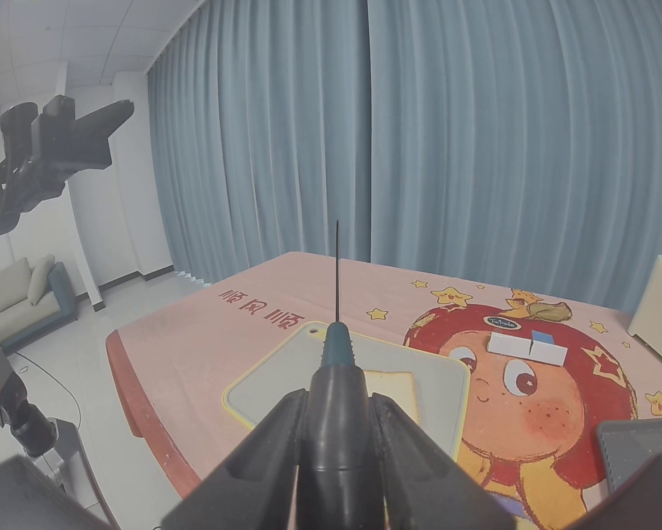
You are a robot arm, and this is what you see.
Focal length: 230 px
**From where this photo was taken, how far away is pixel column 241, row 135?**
About 1.44 meters from the camera.

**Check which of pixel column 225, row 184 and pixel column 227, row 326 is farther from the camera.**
Pixel column 225, row 184.

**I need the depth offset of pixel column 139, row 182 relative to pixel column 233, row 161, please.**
Around 0.90 meters deeper.

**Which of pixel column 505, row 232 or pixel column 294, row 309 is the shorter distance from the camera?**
pixel column 294, row 309

